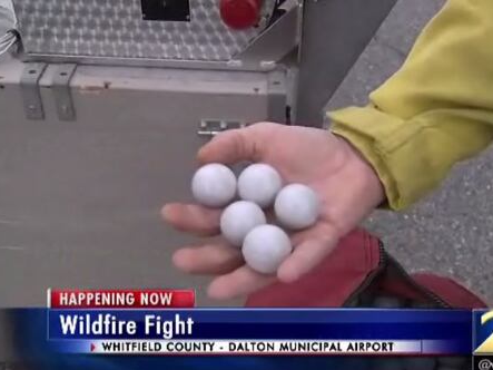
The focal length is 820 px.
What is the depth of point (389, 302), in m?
0.821
